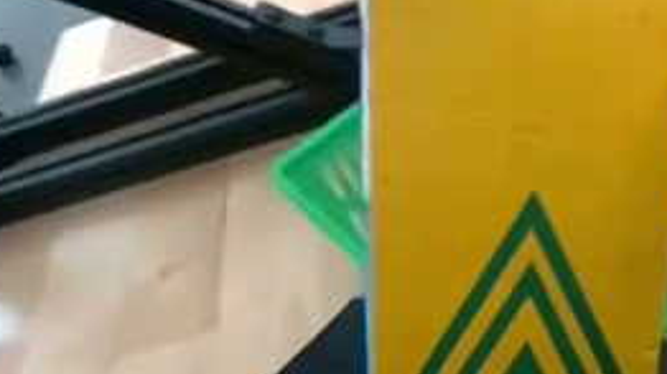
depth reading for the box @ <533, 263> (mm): 70
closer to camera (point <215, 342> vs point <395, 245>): point <395, 245>
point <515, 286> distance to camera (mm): 71
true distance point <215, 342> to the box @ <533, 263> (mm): 281
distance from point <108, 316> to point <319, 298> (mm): 101
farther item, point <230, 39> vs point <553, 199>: point <230, 39>
